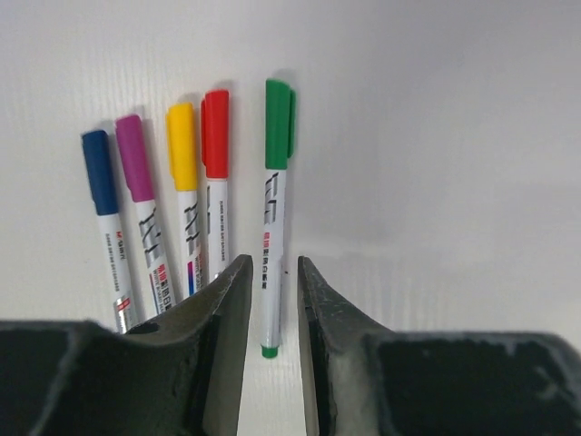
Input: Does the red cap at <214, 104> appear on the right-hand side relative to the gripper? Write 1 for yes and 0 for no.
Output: 0
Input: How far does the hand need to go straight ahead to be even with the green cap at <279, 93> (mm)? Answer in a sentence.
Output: Along where the gripper points, the separation between its tips and the green cap at <279, 93> is 71 millimeters.
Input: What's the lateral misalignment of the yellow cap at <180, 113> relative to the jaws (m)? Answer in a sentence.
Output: Relative to the jaws, the side-to-side position of the yellow cap at <180, 113> is 0.05 meters left.
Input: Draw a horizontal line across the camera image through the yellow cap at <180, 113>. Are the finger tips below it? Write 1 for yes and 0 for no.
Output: 1.
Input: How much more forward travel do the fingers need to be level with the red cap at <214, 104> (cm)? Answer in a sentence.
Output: The remaining forward travel before the fingers are even with the red cap at <214, 104> is 7 centimeters.
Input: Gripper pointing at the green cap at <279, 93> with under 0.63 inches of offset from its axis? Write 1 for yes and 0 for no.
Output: 0
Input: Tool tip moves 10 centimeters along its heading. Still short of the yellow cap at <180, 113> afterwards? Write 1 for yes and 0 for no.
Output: 0
